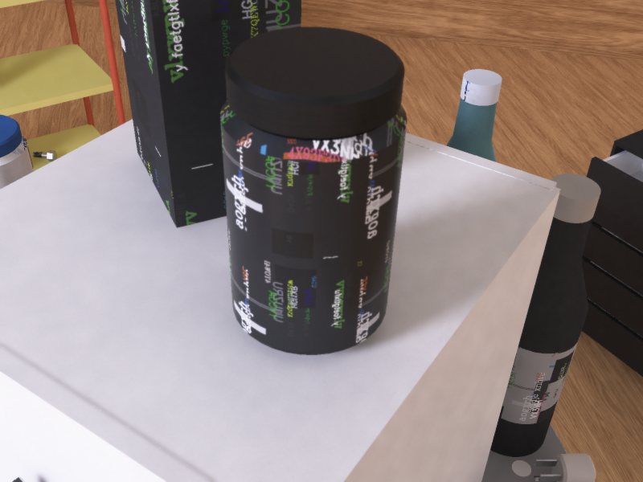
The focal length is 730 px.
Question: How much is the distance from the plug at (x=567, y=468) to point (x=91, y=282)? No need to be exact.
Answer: 15in

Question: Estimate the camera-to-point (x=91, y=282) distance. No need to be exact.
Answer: 12in

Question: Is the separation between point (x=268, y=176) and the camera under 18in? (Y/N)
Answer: Y

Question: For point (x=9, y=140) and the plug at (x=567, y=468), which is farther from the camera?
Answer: point (x=9, y=140)

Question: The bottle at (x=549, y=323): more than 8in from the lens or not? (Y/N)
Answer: Y

